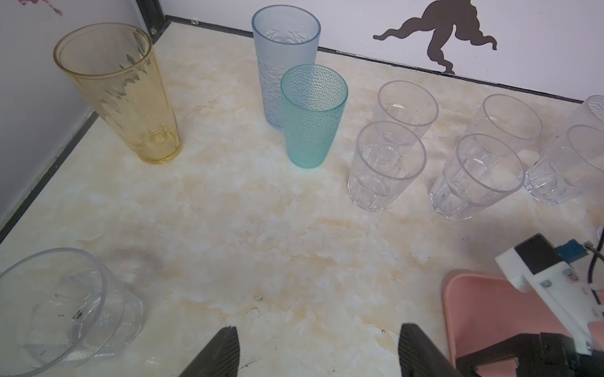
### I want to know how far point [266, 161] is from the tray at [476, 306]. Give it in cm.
approx. 32.3 cm

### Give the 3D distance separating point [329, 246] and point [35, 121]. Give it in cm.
approx. 44.8 cm

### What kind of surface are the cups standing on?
A cream, marble-look tabletop

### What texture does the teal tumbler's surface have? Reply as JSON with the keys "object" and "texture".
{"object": "teal tumbler", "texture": "bumpy"}

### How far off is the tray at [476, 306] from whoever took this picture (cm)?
approx. 29.7 cm

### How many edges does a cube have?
12 edges

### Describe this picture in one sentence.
Several clear and colored drinking cups stand on a pale tabletop, with a pink tray and part of a robot gripper at the lower right.

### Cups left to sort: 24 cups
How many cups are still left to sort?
24 cups

